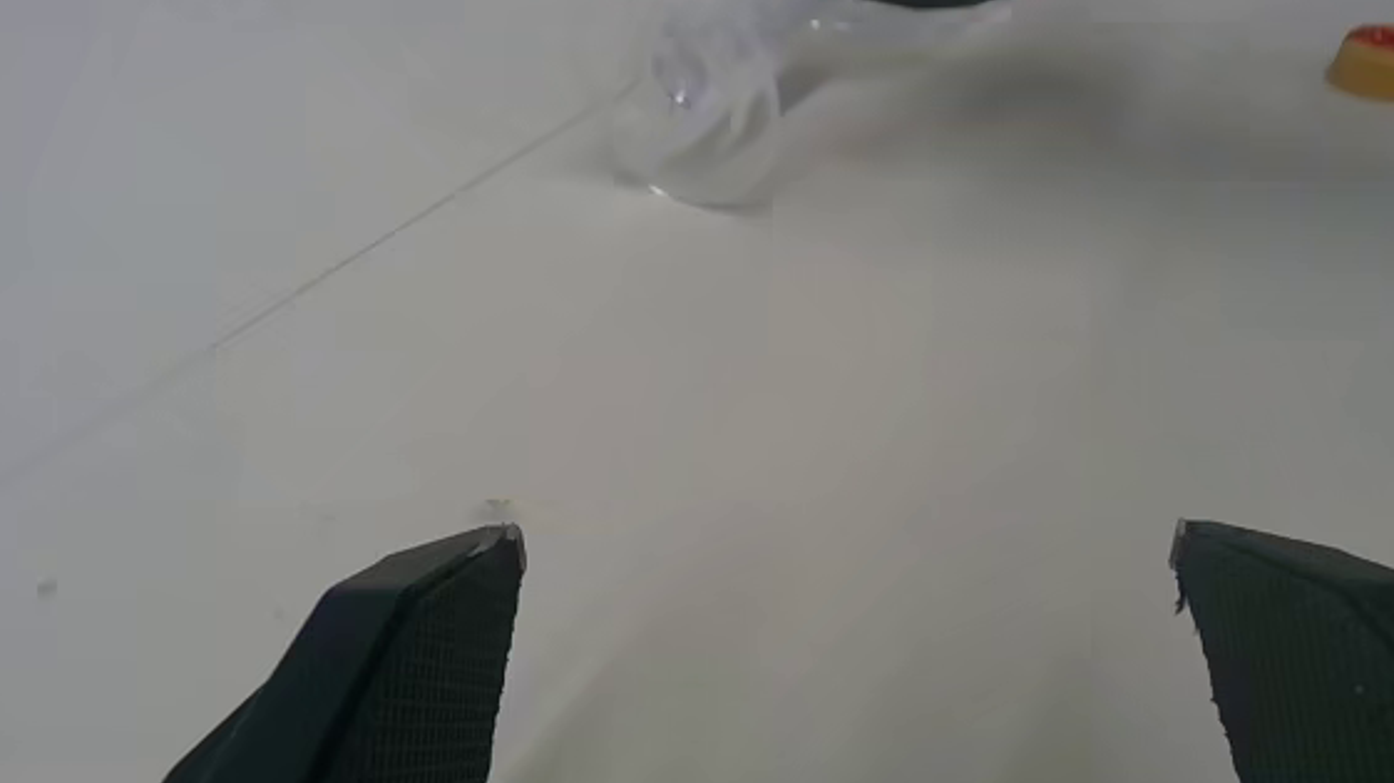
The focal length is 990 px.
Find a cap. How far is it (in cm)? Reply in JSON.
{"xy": [1390, 63], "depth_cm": 29.1}
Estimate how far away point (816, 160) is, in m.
0.291
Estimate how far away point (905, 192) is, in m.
0.277
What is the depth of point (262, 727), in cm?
6.3
